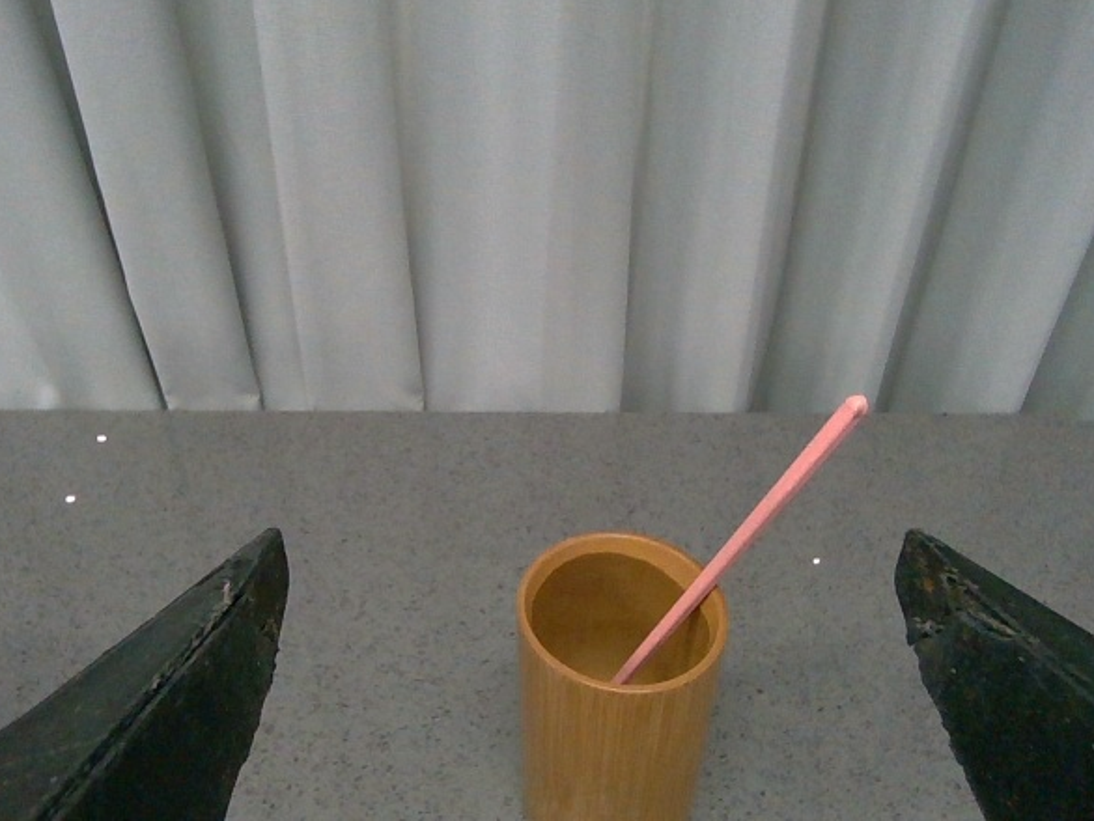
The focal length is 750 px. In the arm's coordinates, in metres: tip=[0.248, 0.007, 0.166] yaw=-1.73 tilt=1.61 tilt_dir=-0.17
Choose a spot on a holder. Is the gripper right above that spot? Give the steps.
Holder: at (613, 747)
Spot straight below the gripper: below the picture
Error right in the picture: about 0.022 m
Error up in the picture: about 0.097 m
Picture right, in the arm's axes = (cos(yaw), sin(yaw)) = (cos(-1.73), sin(-1.73)) = (-0.159, -0.987)
Picture up, in the arm's axes = (-sin(yaw), cos(yaw)) = (0.987, -0.159)
Move = error right * picture right + error up * picture up = 0.022 * (-0.159, -0.987) + 0.097 * (0.987, -0.159) = (0.092, -0.037) m
New position = tip + move = (0.248, 0.007) + (0.092, -0.037) = (0.340, -0.030) m
Distance to move = sqrt(0.092^2 + (-0.037)^2) = 0.099 m
Lined up (within 0.02 m)? 0.099 >= 0.02, so no
